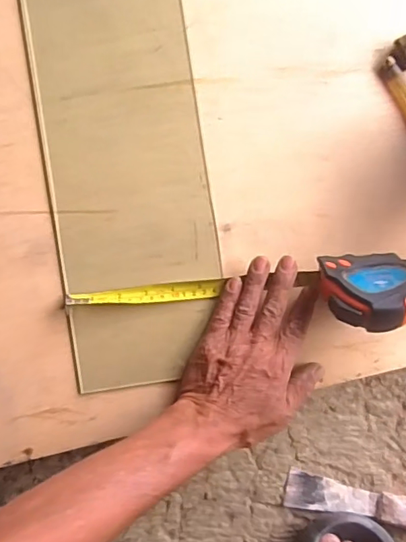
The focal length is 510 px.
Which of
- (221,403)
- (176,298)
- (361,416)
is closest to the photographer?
(221,403)

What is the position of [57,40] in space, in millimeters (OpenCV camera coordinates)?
(-134, -208, 491)

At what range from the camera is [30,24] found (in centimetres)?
49.2

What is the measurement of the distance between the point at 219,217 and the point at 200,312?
0.303ft

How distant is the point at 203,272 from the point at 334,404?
0.668 feet

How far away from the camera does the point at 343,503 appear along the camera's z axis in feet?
1.704

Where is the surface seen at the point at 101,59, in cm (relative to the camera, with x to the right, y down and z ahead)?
(-9.4, -19.2, 49.2)

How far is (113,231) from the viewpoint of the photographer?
0.482 metres

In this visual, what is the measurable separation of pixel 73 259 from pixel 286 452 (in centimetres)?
29.7

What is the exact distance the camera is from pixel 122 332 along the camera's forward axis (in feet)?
1.546

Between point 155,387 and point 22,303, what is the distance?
145 mm

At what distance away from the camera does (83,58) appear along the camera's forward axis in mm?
491

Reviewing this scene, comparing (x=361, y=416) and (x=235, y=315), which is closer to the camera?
(x=235, y=315)

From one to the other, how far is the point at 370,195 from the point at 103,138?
26.2cm

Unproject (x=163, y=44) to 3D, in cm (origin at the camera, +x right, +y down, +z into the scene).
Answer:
(-3.7, -20.9, 50.0)

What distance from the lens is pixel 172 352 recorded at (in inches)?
18.51

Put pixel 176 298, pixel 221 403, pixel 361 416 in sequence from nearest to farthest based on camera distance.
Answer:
pixel 221 403, pixel 176 298, pixel 361 416

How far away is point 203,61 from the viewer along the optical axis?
507 millimetres

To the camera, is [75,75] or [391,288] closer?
[391,288]

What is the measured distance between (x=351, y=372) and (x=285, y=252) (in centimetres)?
13.3

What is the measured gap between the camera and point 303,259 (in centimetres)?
49.3

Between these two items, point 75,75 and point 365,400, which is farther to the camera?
point 365,400

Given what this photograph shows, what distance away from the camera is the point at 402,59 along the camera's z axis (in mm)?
512
